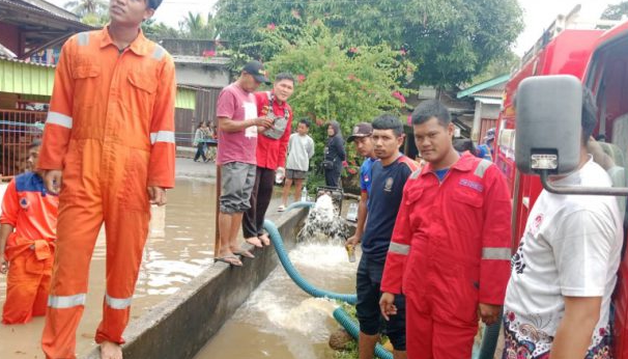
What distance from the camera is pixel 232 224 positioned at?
5.39 meters

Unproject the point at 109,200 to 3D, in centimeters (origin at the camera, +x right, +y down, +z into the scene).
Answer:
(-106, 11, 289)

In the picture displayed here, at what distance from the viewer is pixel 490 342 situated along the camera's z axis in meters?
3.97

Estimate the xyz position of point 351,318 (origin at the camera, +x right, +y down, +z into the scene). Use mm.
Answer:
(352, 1288, 5147)

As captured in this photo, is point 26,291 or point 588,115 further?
point 26,291

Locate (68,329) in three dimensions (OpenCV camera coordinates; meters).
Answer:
(-1.24, 0.76, 2.82)

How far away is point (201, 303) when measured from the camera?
15.1ft

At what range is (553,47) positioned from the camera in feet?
11.1

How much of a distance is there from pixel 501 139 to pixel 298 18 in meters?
13.5

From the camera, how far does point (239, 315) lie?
570 cm

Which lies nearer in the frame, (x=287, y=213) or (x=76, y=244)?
(x=76, y=244)

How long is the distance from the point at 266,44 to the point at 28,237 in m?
14.3

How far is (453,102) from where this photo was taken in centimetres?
2060

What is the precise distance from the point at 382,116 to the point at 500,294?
173 centimetres

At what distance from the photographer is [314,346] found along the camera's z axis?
499 cm

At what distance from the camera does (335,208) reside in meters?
10.7

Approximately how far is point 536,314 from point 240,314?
13.6 ft

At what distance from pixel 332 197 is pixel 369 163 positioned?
478 cm

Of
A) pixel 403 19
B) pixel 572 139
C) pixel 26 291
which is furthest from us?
pixel 403 19

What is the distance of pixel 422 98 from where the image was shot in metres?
21.0

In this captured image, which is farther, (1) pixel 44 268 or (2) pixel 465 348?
(1) pixel 44 268

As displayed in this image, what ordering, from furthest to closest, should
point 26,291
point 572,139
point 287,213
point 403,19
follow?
point 403,19 > point 287,213 > point 26,291 > point 572,139

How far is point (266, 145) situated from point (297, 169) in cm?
525
